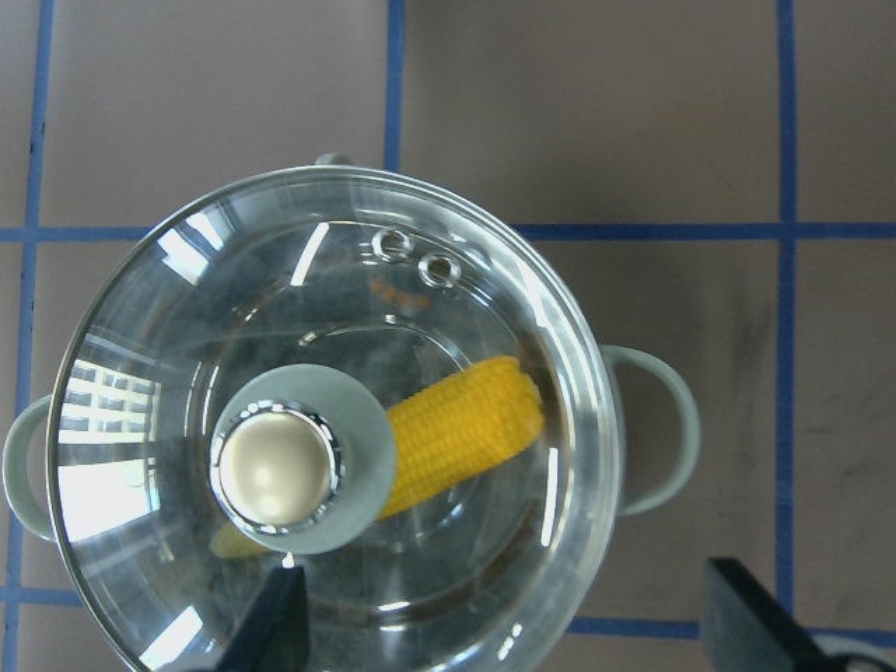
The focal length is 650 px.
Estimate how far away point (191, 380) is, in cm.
32.5
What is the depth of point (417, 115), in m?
0.410
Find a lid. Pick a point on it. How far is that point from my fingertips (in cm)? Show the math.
Where the fingertips would meet: pixel (500, 575), depth ≈ 16.0 cm
Lid: pixel (462, 352), depth ≈ 36.1 cm
Forward = object depth − fingertip depth = 36.1 − 16.0 = 20.1 cm
Right of the fingertips ≈ -0.7 cm
Down from the fingertips ≈ -4.9 cm
Distance = √(forward² + right² + down²) = √(20.1² + (-0.7)² + (-4.9)²) = 20.7 cm
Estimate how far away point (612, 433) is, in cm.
26.3
